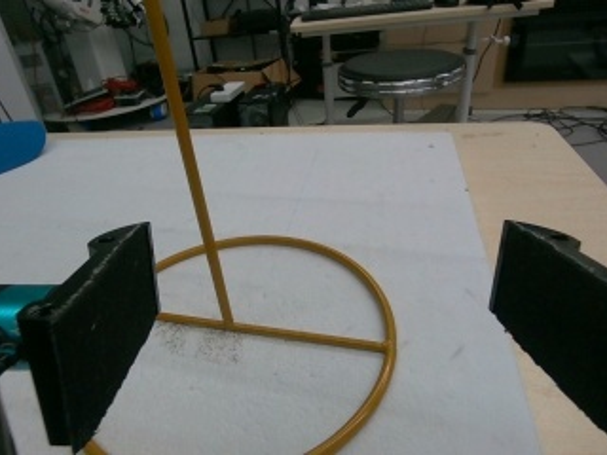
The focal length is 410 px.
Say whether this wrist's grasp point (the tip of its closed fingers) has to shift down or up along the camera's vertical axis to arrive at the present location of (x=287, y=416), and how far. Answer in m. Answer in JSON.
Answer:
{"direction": "down", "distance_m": 0.069}

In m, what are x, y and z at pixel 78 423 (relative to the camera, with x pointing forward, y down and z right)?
(0.064, 0.032, -0.036)

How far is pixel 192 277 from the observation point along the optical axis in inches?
9.61

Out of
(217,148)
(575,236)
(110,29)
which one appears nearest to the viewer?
(575,236)

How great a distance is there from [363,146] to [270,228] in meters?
0.159

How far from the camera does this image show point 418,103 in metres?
2.501

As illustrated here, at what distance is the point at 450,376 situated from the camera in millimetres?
175

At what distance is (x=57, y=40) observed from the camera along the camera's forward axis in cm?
235.8

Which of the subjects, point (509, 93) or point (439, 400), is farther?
point (509, 93)

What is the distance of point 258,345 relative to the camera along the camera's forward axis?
0.196 m

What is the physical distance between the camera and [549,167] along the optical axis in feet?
1.225

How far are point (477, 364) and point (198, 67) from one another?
328.0 cm

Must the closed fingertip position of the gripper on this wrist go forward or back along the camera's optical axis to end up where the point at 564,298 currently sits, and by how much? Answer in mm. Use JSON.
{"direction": "back", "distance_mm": 31}

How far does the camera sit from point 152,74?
9.118 ft

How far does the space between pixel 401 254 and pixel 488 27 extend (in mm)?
2470

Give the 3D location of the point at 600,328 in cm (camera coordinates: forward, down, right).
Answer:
(7.3, 1.7, 5.1)

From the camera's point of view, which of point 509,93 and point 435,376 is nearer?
point 435,376

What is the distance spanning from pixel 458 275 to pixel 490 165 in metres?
0.197

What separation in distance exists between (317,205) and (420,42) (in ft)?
7.819

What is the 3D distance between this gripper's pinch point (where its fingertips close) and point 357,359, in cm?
9.3

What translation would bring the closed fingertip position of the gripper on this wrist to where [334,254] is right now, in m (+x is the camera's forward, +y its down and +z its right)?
(0.134, 0.010, 0.016)

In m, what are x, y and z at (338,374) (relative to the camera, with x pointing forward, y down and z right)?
(0.180, 0.064, 0.015)

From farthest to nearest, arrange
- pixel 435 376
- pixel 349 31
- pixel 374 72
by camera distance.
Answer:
1. pixel 349 31
2. pixel 374 72
3. pixel 435 376

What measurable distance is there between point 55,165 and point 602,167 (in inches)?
75.01

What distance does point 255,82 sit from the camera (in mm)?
2497

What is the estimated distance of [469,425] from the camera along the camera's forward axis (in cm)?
15.6

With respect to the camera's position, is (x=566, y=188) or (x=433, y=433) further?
(x=566, y=188)
